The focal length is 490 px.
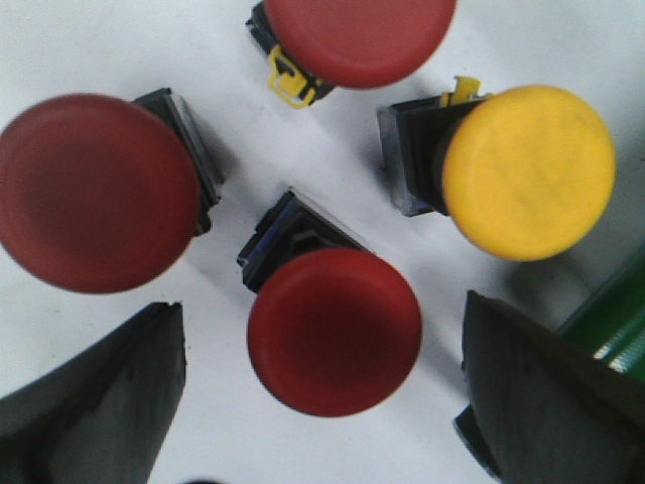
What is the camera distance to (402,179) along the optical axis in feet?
0.518

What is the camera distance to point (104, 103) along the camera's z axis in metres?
0.091

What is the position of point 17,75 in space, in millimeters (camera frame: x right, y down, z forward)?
(-95, -45, 154)

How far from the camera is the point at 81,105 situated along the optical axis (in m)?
0.090

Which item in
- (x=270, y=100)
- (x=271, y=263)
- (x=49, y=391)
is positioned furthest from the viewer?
(x=270, y=100)

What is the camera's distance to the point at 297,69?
0.130 meters

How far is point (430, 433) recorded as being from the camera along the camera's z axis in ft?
0.663

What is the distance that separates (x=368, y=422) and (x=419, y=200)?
0.097 m

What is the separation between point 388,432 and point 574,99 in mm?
147

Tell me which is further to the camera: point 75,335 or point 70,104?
point 75,335

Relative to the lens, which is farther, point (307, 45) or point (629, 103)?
point (629, 103)

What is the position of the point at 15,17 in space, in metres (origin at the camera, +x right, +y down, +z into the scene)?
(-0.093, -0.061, 0.151)

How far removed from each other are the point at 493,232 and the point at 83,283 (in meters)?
0.084

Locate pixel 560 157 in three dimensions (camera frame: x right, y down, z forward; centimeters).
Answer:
(5.1, -1.3, 10.6)

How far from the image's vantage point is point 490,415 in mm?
105

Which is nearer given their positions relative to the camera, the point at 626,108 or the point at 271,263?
the point at 271,263

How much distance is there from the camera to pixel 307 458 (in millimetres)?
196

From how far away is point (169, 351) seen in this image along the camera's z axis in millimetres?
110

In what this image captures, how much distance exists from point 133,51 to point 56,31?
0.075 feet

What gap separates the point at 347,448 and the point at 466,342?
0.101 metres

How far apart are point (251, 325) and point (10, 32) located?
122 mm

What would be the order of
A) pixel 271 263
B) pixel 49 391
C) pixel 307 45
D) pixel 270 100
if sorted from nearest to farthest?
pixel 49 391, pixel 307 45, pixel 271 263, pixel 270 100

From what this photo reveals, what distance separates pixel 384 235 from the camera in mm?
183
